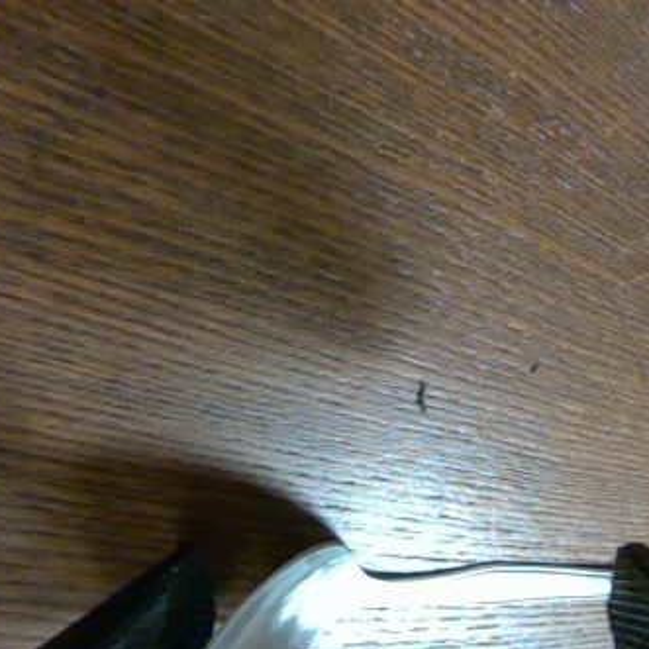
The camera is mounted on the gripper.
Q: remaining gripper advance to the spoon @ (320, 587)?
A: 0.8 cm.
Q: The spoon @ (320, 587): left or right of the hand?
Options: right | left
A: left
